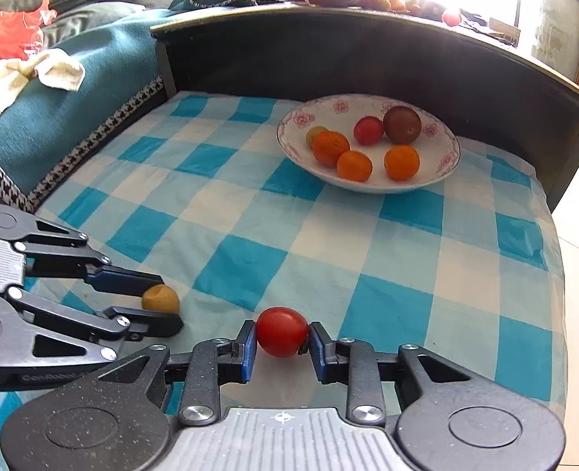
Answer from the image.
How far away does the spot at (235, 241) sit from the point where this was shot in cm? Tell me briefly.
The camera is 22.1 cm from the spot at (235, 241).
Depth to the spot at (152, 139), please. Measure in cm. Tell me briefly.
About 34.1 cm.
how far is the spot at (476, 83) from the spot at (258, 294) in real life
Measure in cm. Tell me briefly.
It's about 30.5 cm.
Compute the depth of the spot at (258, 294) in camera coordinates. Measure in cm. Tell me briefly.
The camera is 18.7 cm from the spot at (258, 294).
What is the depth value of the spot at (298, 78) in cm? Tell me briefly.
Looks like 33.1 cm.
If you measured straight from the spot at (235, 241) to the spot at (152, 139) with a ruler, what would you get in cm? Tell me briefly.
Estimated: 22.8 cm.
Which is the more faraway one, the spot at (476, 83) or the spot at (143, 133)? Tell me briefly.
The farther one is the spot at (143, 133).
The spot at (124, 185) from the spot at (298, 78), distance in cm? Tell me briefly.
approx 24.7 cm
